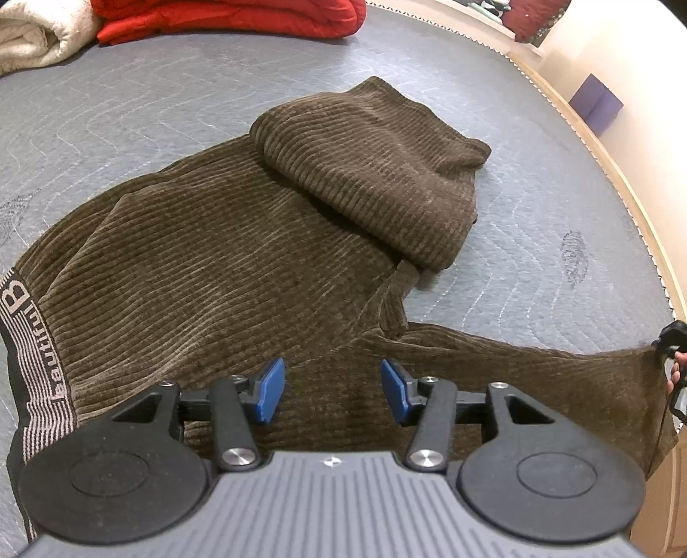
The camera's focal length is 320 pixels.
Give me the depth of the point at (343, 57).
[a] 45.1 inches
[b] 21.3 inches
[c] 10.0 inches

b

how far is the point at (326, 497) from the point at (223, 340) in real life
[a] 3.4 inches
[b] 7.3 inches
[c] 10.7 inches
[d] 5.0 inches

b

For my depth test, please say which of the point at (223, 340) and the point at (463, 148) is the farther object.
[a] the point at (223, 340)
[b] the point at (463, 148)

b

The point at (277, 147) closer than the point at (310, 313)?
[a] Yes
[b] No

b

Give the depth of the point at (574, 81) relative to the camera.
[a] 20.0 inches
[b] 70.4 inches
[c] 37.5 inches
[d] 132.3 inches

c

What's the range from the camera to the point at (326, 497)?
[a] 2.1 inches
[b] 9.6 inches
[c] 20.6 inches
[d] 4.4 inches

a

